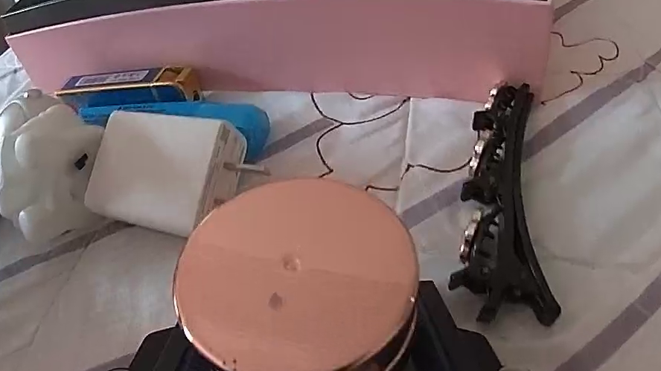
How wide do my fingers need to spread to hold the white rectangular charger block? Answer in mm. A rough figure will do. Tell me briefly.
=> I'd estimate 39 millimeters.
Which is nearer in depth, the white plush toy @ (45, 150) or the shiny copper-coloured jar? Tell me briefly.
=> It's the shiny copper-coloured jar.
